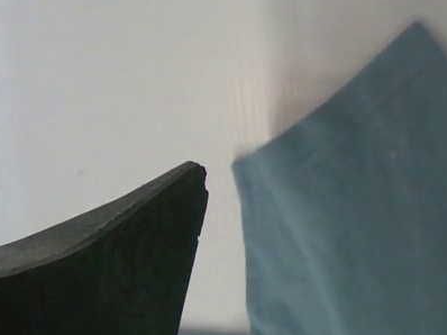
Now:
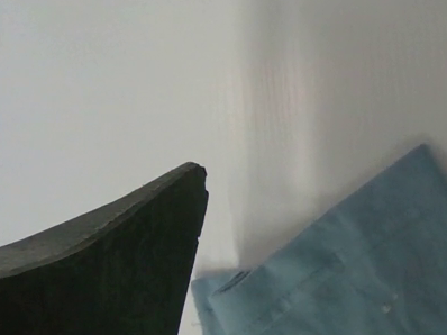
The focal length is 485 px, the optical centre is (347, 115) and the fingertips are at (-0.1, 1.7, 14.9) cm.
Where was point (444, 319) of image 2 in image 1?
[439, 154]
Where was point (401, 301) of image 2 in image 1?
[405, 146]
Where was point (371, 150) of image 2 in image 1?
[377, 32]
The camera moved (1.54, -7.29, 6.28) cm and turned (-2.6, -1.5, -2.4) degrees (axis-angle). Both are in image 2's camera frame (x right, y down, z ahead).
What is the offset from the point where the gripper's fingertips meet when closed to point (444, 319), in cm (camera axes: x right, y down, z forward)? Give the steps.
In image 1: (439, 154)
Lens distortion: small
Without the rotation = (439, 154) rotated by (2.6, 1.5, 2.4) degrees = (451, 136)
Disparity in y = 136 − 319 = -183 px
Pixels from centre = 136 − 115 = 21 px
Depth = (focal length × move down − pixels from centre × move ahead) ÷ disparity = (485 × (-7.29) − 21 × 6.28) ÷ (-183) = (-3535.65 − 131.88) ÷ (-183) = -3667.53 ÷ (-183) = 20.0 cm
Right of the camera = (x − centre x) × depth ÷ focal length = (444 − 347) × 20.0 ÷ 485 = 4.0 cm
Down from the camera = (y − centre y) × depth ÷ focal length = (319 − 115) × 20.0 ÷ 485 = 8.4 cm
Offset = (right, down, depth) − fingertips = (4.0, 8.4, 20.0) − (-0.1, 1.7, 14.9) = (4.1, 6.7, 5.1) cm
If I closed now, would that point be between the fingertips? no
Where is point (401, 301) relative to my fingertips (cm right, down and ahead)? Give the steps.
In image 1: (405, 146)
Lens distortion: small
Without the rotation = (405, 146) rotated by (2.6, 1.5, 2.4) degrees = (417, 127)
Disparity in y = 127 − 301 = -174 px
Pixels from centre = 127 − 115 = 12 px
Depth = (focal length × move down − pixels from centre × move ahead) ÷ disparity = (485 × (-7.29) − 12 × 6.28) ÷ (-174) = (-3535.65 − 75.36) ÷ (-174) = -3611.01 ÷ (-174) = 20.8 cm
Right of the camera = (x − centre x) × depth ÷ focal length = (401 − 347) × 20.8 ÷ 485 = 2.3 cm
Down from the camera = (y − centre y) × depth ÷ focal length = (301 − 115) × 20.8 ÷ 485 = 8.0 cm
Offset = (right, down, depth) − fingertips = (2.3, 8.0, 20.8) − (-0.1, 1.7, 14.9) = (2.4, 6.3, 5.9) cm
If I closed now, would that point be between the fingertips? no
